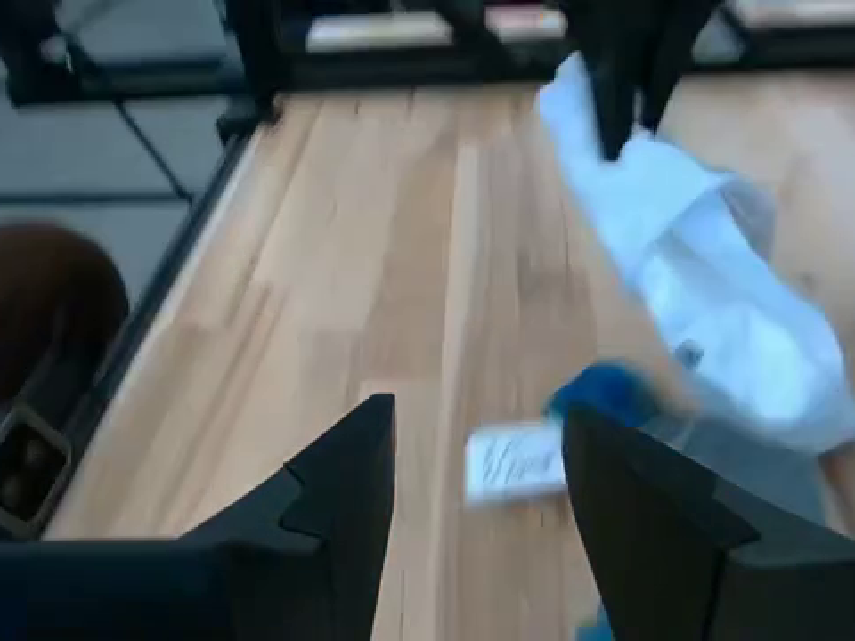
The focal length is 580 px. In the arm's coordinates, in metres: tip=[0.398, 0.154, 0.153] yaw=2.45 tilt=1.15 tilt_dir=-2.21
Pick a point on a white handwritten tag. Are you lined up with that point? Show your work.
White handwritten tag: pixel (515, 463)
Going straight down, the gripper lands: below the image
Gap right in the image: about 0.012 m
Gap up in the image: about 0.078 m
Image right, in the arm's axes = (cos(yaw), sin(yaw)) = (cos(2.45), sin(2.45)) = (-0.770, 0.638)
Image up, in the arm's axes = (-sin(yaw), cos(yaw)) = (-0.638, -0.770)
Move = gap right * image right + gap up * image up = 0.012 * (-0.770, 0.638) + 0.078 * (-0.638, -0.770) = (-0.059, -0.052) m
Goal = tip + move = (0.398, 0.154) + (-0.059, -0.052) = (0.339, 0.102) m
Distance to move = sqrt((-0.059)^2 + (-0.052)^2) = 0.079 m
Lined up (within 0.02 m)? 0.079 >= 0.02, so no
